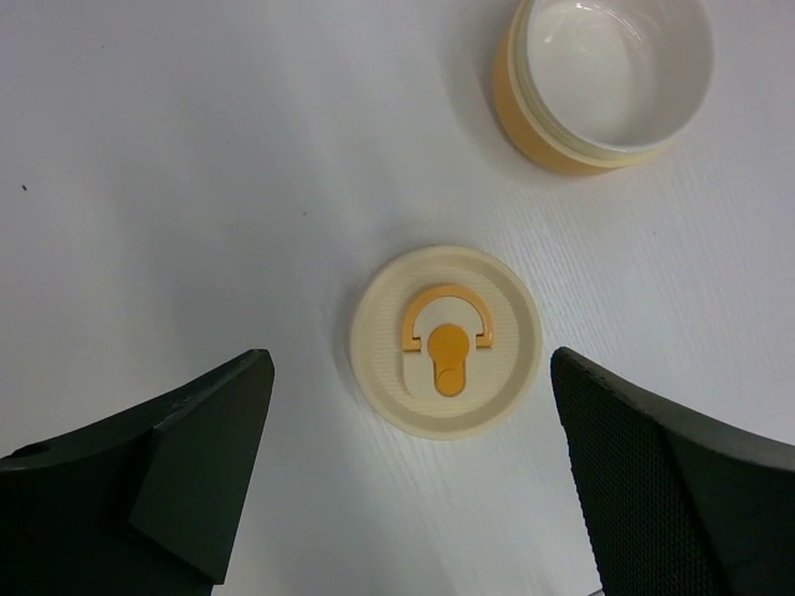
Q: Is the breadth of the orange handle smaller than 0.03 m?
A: yep
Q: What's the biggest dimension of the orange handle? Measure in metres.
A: 0.042 m
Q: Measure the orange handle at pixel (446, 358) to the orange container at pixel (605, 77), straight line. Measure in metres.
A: 0.205 m
